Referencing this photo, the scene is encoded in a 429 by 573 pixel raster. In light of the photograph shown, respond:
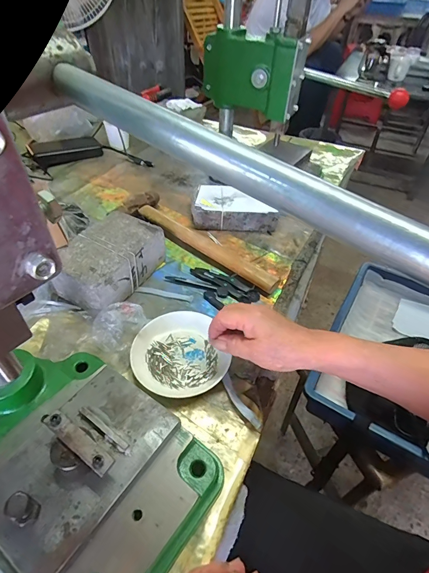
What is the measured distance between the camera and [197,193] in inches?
23.94

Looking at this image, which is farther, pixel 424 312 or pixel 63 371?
pixel 424 312

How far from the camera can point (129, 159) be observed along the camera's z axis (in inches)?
30.22

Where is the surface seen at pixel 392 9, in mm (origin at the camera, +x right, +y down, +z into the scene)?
(1094, -1696, 2075)

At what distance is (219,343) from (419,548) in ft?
0.961

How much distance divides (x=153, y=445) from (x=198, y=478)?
52 millimetres

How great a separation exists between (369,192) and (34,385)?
6.156 feet

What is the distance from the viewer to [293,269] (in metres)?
0.532

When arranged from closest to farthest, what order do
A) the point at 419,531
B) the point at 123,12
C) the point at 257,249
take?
the point at 257,249 < the point at 419,531 < the point at 123,12

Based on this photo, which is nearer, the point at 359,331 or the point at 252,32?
the point at 359,331

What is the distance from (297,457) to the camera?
2.798 ft

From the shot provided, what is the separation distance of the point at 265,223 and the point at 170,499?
44.9cm

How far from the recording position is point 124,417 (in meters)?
0.315

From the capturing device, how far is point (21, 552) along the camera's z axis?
24.1 cm

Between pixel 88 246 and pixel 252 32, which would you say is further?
pixel 252 32

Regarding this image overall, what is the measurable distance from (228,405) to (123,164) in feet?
1.913

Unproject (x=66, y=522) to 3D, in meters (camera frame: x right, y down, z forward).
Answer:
(-0.112, 0.179, 0.256)

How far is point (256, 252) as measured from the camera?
1.862 ft

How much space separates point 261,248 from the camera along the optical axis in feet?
1.890

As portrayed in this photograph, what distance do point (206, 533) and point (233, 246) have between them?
40.0 centimetres

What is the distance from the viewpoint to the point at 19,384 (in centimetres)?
33.1

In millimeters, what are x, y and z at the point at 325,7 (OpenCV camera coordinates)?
(545, -1364, 1658)

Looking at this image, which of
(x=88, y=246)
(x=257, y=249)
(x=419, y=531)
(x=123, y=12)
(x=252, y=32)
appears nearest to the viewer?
(x=88, y=246)
